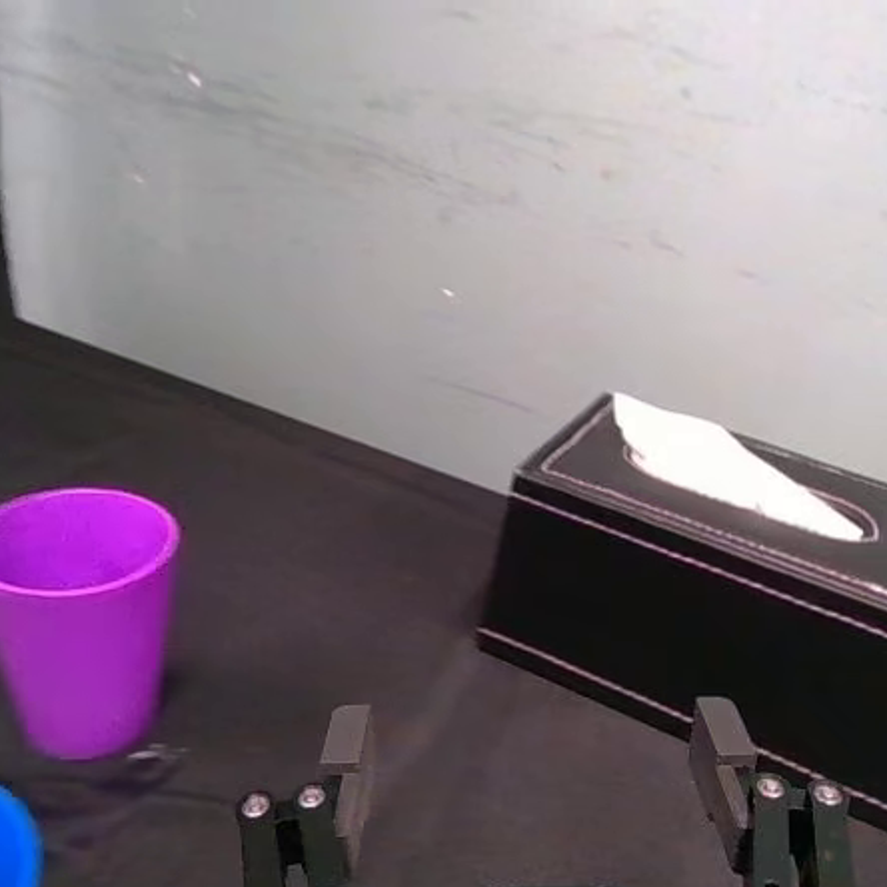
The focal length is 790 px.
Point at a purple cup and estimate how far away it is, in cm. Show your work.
Location: (68, 568)
Endpoints: (50, 490), (137, 737)
Apparent size = √((137 - 50)² + (737 - 490)²) = 262 px
Actual size ≈ 9.5 cm
Depth = focal length × actual size / apparent size = 790 × 9.5 / 262 = 28.6 cm
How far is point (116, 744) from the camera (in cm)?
28.0
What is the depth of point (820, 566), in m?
0.299
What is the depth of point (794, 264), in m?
0.614
